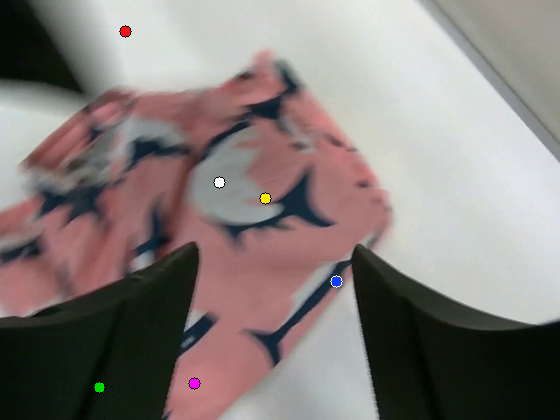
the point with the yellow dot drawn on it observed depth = 27.8 centimetres.
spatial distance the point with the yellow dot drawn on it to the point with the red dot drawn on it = 22.7 centimetres.
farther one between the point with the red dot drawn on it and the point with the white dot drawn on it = The point with the red dot drawn on it.
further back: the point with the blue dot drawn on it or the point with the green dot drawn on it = The point with the blue dot drawn on it.
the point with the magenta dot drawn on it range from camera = 26.0 centimetres.
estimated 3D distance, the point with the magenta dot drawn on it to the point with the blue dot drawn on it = 13.7 centimetres.
